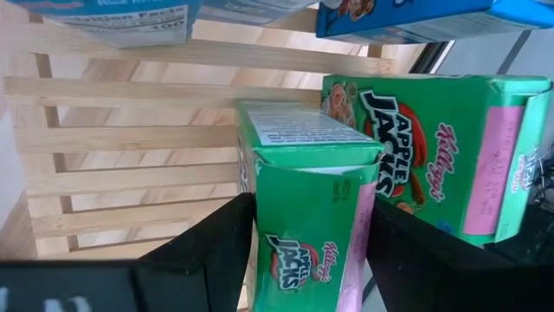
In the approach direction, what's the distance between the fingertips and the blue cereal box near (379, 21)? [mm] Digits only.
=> 57
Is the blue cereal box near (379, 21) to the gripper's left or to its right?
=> right
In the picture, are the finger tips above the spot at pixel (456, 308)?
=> yes
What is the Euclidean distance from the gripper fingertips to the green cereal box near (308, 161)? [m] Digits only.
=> 0.031
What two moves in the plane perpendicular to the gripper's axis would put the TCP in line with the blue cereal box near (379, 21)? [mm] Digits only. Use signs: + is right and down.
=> (39, -70)
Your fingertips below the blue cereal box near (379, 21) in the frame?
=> yes
